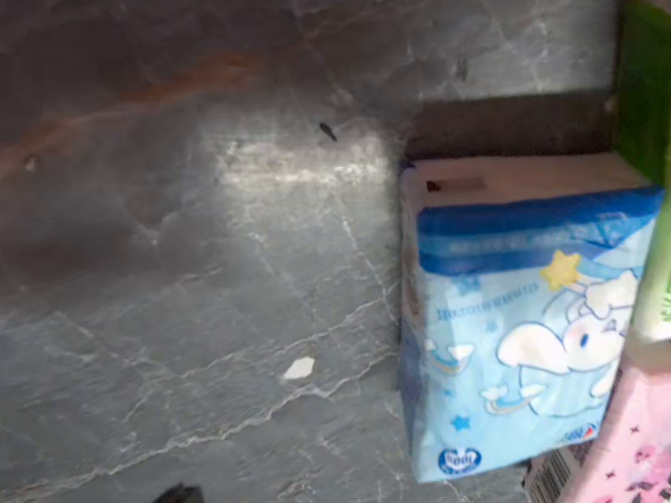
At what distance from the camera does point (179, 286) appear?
About 0.132 m.
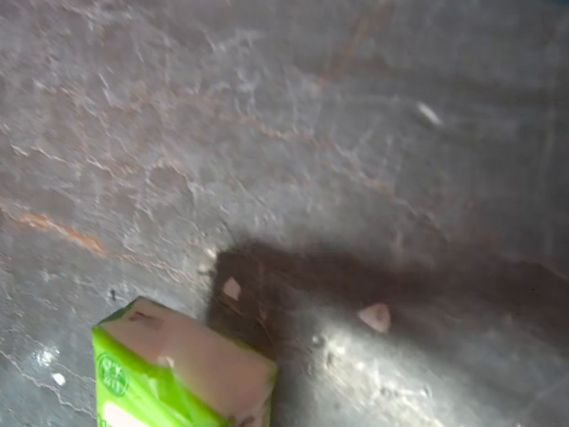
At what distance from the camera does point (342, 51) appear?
About 0.119 m.
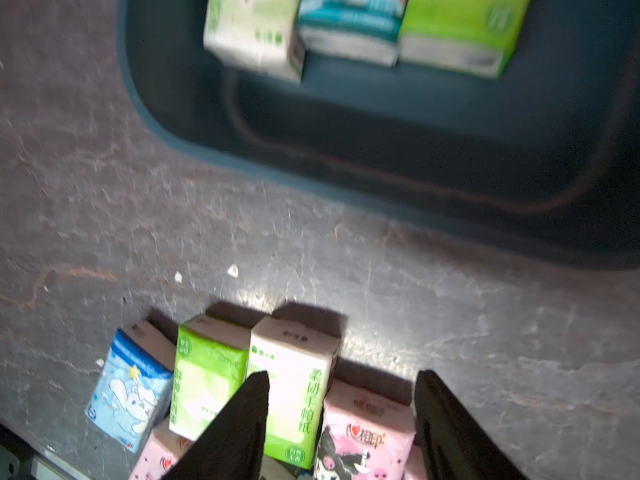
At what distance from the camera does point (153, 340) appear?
About 0.214 m.
